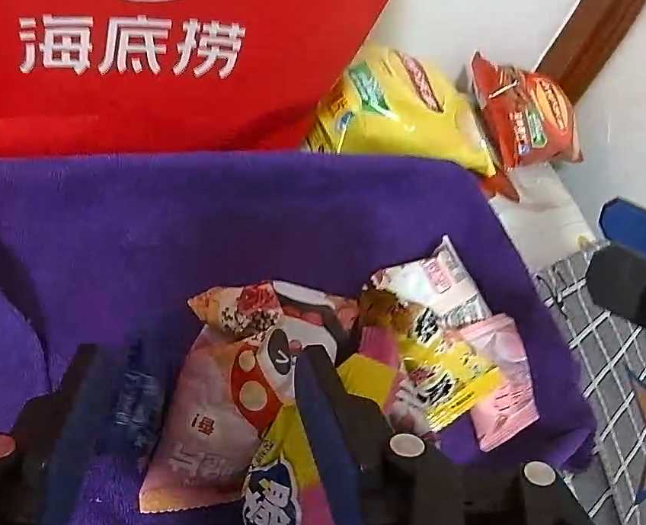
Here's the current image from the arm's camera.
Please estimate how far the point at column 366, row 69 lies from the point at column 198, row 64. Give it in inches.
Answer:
About 6.3 in apart.
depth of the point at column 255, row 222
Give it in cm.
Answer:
Close to 24.8 cm.
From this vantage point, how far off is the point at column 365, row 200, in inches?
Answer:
Estimated at 11.2 in.
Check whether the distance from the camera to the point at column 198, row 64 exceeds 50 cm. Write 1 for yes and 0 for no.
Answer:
0
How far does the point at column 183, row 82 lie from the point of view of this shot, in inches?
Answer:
Around 7.5 in.
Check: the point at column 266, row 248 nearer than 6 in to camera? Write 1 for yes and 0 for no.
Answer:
0
